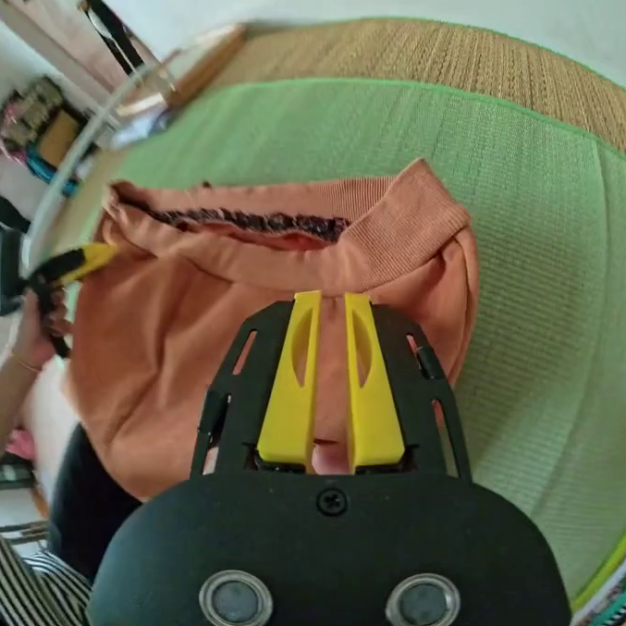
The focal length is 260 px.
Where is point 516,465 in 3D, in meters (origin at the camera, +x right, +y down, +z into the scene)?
(0.205, 0.162, 0.188)

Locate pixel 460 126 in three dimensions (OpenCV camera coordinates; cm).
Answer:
(19.7, -25.5, 26.0)

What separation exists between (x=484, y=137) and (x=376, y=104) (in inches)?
6.61

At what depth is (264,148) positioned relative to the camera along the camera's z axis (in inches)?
14.11

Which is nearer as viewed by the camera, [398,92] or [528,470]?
[528,470]

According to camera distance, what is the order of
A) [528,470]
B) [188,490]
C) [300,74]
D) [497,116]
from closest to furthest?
[188,490]
[528,470]
[497,116]
[300,74]

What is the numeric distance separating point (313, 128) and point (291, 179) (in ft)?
0.329

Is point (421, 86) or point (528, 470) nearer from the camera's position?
point (528, 470)

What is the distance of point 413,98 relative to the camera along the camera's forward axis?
0.288 m

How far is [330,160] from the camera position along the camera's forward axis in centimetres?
31.4

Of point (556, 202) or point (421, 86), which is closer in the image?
point (556, 202)

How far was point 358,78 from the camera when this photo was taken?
0.329 metres

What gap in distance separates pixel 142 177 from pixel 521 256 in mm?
717

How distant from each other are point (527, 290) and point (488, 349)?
7.7 cm

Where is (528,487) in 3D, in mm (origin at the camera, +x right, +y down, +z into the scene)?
(223, 191, 177)

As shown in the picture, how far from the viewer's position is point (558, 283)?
7.84 inches

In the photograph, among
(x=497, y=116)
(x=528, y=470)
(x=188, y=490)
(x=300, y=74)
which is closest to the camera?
(x=188, y=490)

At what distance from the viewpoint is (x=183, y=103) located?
18.94 inches

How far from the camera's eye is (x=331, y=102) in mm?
335

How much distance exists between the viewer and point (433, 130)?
272 millimetres

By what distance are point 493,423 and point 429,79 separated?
49.5cm

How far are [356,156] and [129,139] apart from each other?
0.727m

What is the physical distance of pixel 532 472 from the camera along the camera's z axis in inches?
7.06
